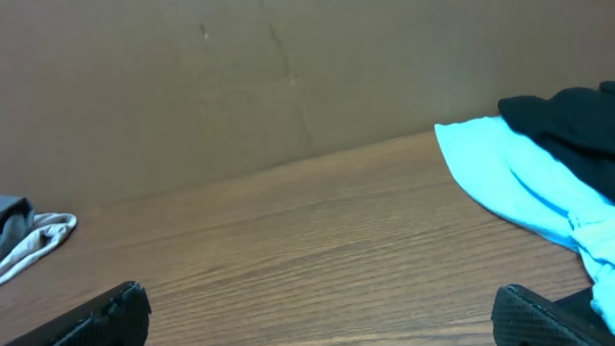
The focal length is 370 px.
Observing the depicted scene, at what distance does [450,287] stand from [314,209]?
219mm

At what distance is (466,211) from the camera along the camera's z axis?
398 mm

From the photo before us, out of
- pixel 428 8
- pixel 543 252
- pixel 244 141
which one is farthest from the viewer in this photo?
pixel 244 141

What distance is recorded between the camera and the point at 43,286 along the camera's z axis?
0.533 m

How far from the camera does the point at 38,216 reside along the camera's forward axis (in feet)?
2.216

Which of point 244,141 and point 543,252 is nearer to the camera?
point 543,252

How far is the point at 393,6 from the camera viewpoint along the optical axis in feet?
1.735

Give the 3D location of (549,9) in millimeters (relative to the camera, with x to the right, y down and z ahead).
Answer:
(350, -236, 513)

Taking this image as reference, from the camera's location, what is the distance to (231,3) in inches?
21.39

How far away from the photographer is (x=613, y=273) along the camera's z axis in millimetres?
258

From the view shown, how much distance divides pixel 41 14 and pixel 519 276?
720 mm

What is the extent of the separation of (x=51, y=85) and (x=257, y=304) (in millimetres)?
533

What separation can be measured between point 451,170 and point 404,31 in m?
0.223

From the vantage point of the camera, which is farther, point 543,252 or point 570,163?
point 570,163

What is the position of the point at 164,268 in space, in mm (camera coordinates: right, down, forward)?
(-183, 122, 480)

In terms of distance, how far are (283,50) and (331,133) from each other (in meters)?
0.158

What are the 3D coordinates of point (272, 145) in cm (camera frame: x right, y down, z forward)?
(-6.0, -4.9, 65.0)

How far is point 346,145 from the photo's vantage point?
63.9 cm

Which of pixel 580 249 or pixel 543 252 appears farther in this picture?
pixel 543 252

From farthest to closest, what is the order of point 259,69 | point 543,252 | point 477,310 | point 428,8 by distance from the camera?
point 259,69 > point 428,8 > point 543,252 > point 477,310

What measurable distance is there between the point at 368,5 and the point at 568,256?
0.411 metres

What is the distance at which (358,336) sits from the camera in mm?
303

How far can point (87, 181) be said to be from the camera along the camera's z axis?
2.358 ft
